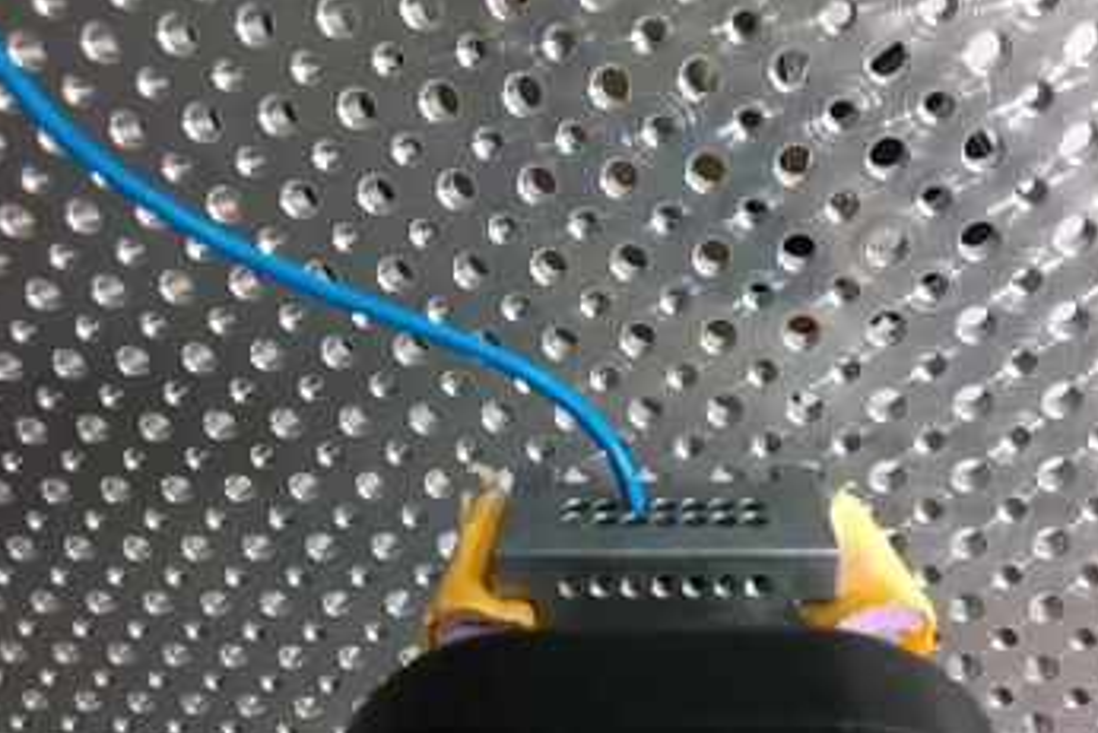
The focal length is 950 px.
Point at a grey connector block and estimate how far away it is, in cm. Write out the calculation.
Pixel: (712, 563)
Opposite edges: (496, 550), (835, 546)
Apparent size = sqrt((835 - 496)**2 + (550 - 546)**2) = 339 px
Real size ~ 4.0 cm
Depth = focal length * real size / apparent size = 950 * 4.0 / 339 = 11.2 cm
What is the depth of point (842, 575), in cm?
11.5
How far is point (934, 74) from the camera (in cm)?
20.4
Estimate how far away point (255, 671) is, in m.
0.30
